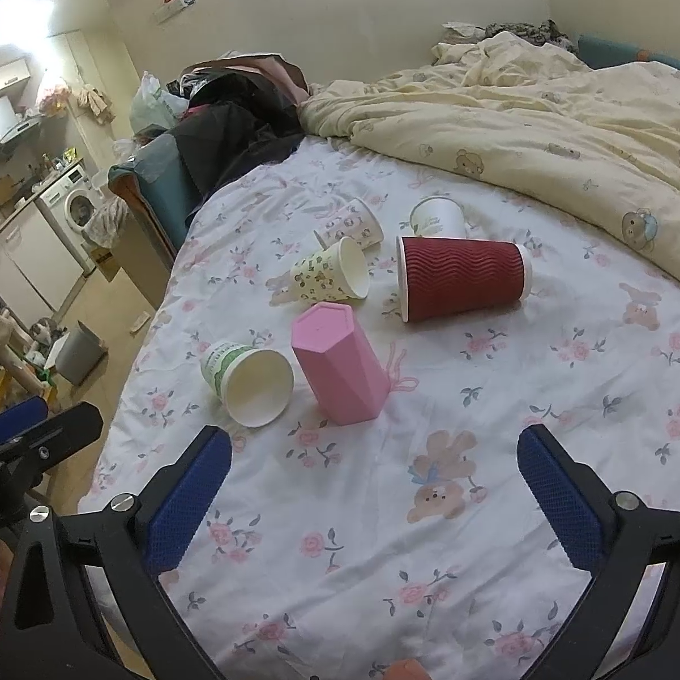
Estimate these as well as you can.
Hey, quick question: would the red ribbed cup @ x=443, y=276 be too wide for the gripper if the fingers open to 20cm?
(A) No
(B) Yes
A
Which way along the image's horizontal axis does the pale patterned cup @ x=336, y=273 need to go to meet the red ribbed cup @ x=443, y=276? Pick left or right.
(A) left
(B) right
B
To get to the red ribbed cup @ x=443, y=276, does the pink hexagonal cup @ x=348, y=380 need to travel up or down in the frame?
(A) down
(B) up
B
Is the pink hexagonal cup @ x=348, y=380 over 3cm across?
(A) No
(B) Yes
B
